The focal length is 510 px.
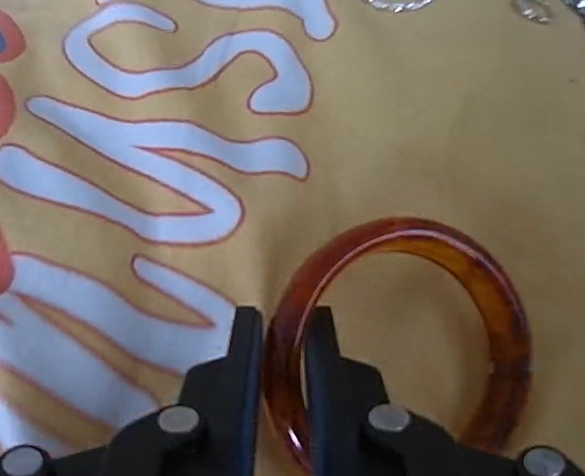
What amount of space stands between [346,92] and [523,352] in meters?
0.11

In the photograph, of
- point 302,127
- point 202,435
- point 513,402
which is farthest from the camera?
point 302,127

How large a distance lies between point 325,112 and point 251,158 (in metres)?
0.03

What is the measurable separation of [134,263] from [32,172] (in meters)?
0.06

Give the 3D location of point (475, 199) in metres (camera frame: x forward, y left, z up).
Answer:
(0.161, -0.061, 0.012)

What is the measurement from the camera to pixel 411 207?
16.0cm

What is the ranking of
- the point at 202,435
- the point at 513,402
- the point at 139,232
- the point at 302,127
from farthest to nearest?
the point at 302,127
the point at 139,232
the point at 513,402
the point at 202,435

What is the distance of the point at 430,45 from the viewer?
0.625 ft

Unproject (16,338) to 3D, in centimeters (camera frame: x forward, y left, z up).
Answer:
(13.5, 8.2, -3.2)

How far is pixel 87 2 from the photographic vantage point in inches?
8.07

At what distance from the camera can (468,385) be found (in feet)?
0.44

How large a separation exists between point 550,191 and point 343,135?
0.08 m

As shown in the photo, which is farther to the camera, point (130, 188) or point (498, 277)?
point (130, 188)

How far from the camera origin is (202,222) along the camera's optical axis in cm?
15.5

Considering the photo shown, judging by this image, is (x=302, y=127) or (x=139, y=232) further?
(x=302, y=127)

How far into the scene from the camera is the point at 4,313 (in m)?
0.14

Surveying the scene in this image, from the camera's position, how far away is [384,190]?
16.2 cm

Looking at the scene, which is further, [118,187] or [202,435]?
[118,187]

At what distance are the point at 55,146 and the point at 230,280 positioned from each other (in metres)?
0.08

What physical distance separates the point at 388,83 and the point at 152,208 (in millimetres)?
98

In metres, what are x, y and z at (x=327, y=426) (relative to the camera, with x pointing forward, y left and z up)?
(0.082, -0.006, -0.032)

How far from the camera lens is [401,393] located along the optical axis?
0.441 ft

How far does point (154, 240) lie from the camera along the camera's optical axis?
15.2cm
